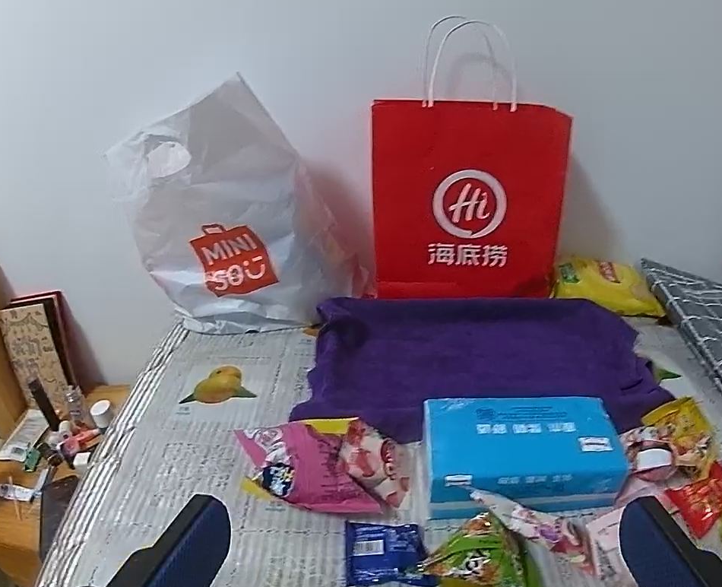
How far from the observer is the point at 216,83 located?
1.930ft

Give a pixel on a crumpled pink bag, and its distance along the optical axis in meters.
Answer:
[312, 465], 0.319 meters

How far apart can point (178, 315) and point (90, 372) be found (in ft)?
1.193

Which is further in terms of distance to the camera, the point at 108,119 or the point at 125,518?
the point at 108,119

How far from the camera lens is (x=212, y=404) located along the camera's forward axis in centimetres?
47.2

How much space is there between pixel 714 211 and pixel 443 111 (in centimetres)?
52.1

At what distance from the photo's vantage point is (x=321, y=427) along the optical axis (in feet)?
1.211

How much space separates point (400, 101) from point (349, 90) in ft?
0.288

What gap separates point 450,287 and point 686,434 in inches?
13.19

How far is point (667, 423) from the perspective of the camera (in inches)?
13.84

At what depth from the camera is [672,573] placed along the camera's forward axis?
64 millimetres

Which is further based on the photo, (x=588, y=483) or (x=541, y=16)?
(x=541, y=16)

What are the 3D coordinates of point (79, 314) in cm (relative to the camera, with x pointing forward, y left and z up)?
(76.1, 52.8, -1.8)

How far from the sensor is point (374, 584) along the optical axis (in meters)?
0.275

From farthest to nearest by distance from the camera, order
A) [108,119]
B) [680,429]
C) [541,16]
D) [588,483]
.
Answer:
[108,119] → [541,16] → [680,429] → [588,483]

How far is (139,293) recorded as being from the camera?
2.421 ft

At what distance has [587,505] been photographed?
31.1cm

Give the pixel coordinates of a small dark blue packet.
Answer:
[378, 552]

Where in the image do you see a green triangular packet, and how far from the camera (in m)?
[483, 558], 0.257 m

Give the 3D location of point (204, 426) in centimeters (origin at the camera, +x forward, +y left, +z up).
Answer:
(44.2, 16.2, -12.9)
